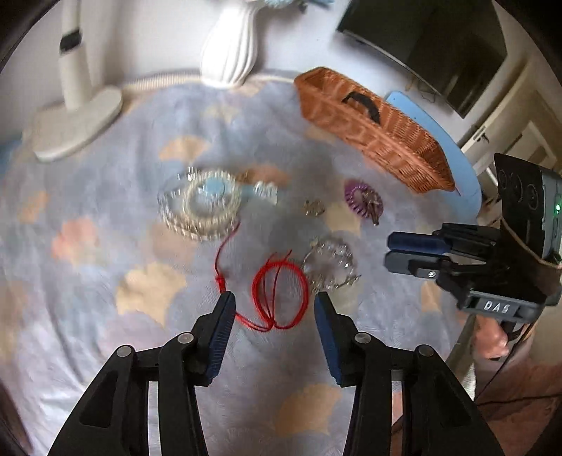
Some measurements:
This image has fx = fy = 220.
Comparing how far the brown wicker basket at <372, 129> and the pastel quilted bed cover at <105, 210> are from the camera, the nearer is the pastel quilted bed cover.
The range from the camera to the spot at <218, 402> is 11 centimeters.
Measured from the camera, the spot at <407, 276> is 21 centimeters away.
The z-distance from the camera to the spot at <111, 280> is 13 centimeters.
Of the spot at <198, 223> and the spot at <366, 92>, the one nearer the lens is the spot at <198, 223>.
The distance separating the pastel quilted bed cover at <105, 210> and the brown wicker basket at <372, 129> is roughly 31 centimeters.
